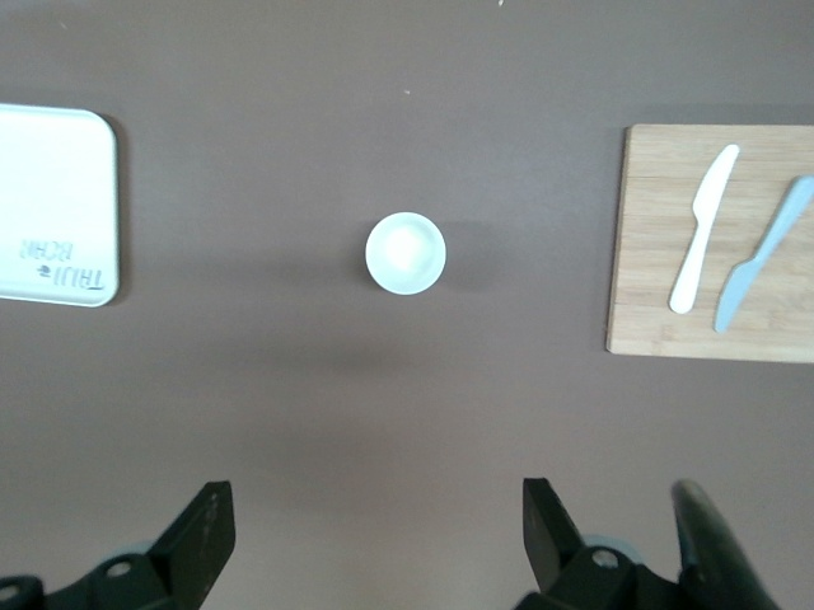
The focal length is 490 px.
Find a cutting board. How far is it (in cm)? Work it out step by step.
Pixel: (668, 158)
Opposite edges: (710, 358), (713, 126)
Size in pixels = √((713 - 710)² + (358 - 126)²) = 232 px
Real size ≈ 23.7 cm
Depth = focal length · real size / size in pixels = 490 · 23.7 / 232 = 50.1 cm
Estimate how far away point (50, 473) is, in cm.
62.6
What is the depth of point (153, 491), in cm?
61.7
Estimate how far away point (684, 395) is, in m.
0.542
